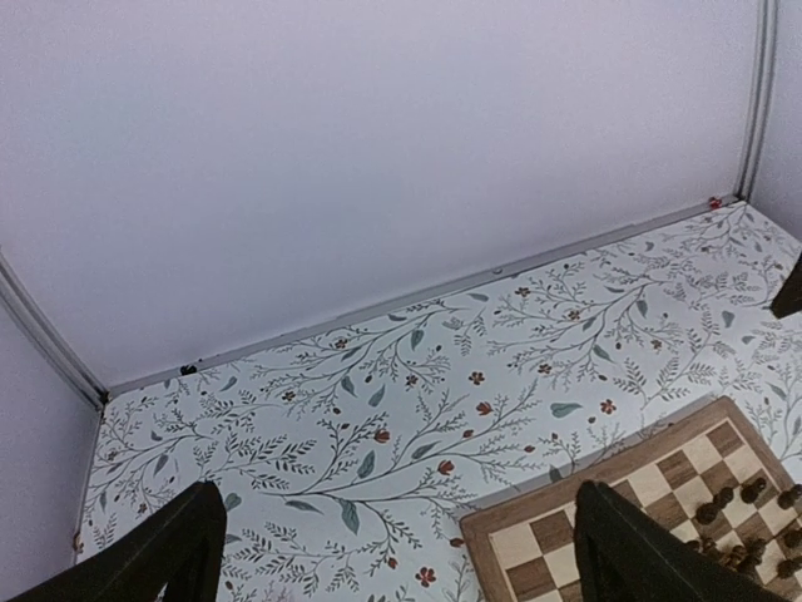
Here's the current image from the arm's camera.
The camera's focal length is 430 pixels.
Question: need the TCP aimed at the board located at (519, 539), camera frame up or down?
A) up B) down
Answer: B

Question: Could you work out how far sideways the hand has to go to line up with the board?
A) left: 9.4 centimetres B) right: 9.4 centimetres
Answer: B

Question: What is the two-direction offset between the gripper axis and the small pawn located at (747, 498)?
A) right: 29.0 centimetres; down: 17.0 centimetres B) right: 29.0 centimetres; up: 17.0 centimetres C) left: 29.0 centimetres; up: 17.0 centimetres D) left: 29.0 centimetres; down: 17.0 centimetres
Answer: A

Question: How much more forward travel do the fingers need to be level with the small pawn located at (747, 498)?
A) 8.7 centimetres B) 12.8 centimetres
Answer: A

